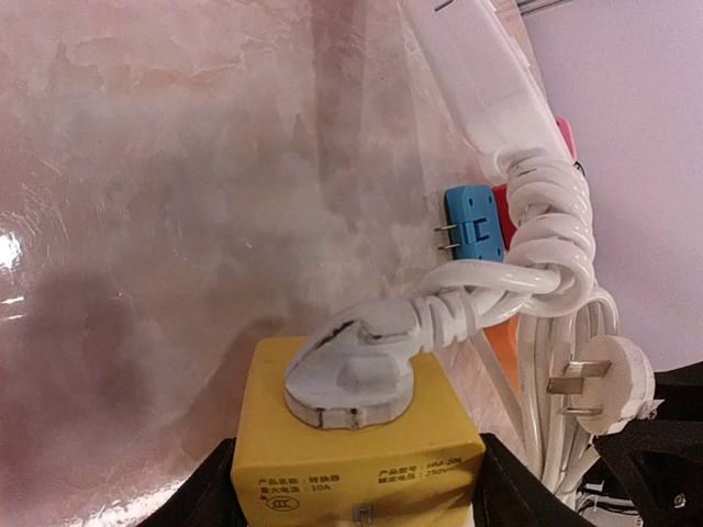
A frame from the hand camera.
Q: How much is the distance from pixel (321, 278) to pixel (168, 268) in cm? A rough figure will do. Say it as you would aloud.
A: Seven centimetres
Q: Find the real distance, not the image one, between pixel (220, 238) and pixel (299, 490). I need it in cm. A rough figure will do. Say it as you would aloud.
A: Ten centimetres
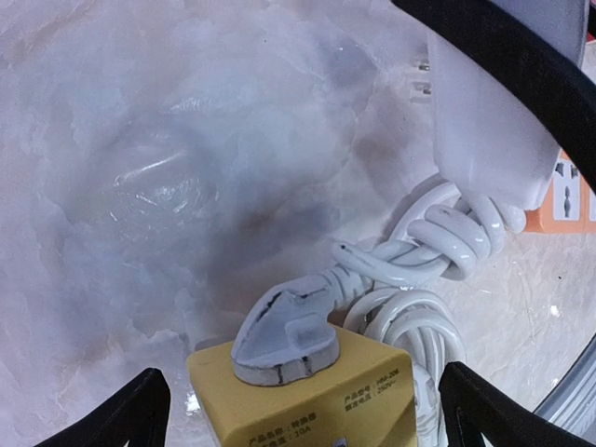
Q: How much is the distance from pixel (312, 388) to pixel (367, 291) in cm? A rough figure will do. Say it as you would aloud.
A: Six centimetres
Q: Find the real distance, not the image one, between pixel (384, 92) and pixel (552, 395). I need it in cm. A rough figure will do. Say it as you would aloud.
A: Thirty centimetres
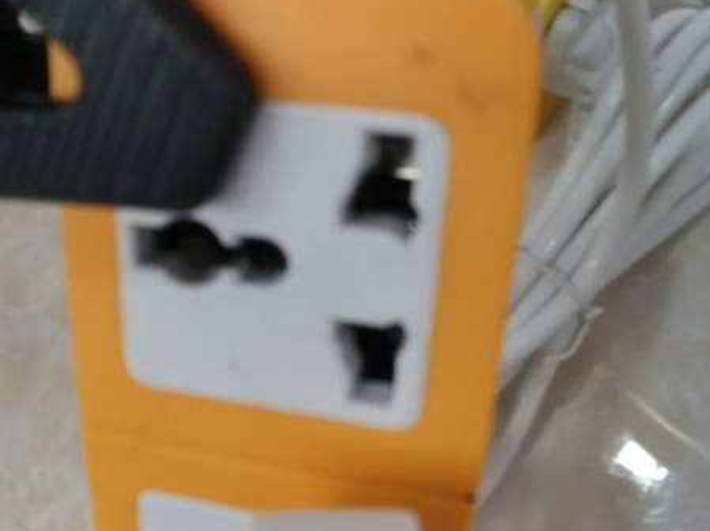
Q: How much is the distance from pixel (340, 392) to pixel (7, 433) in cm? A rough figure will do. Say it as you would aloud.
A: Twenty-six centimetres
Q: Find the real distance, not the image one, between pixel (459, 33) and pixel (445, 367). I need it in cm. A rough figure will do. Say it as you would aloud.
A: Three centimetres
